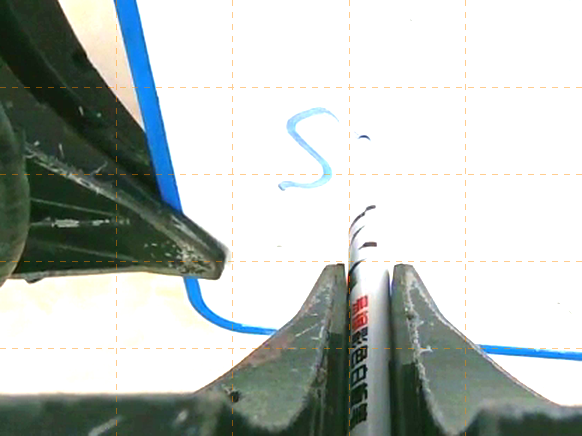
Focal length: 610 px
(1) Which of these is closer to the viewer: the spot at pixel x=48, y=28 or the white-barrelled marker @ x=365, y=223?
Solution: The white-barrelled marker @ x=365, y=223.
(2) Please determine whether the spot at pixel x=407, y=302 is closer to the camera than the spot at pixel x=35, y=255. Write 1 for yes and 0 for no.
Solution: 1
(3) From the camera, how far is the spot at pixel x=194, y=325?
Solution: 28.1 centimetres.
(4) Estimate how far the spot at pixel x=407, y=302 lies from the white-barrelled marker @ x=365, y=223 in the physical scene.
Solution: 4.4 centimetres.
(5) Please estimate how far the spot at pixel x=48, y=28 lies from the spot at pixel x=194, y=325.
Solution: 13.8 centimetres.
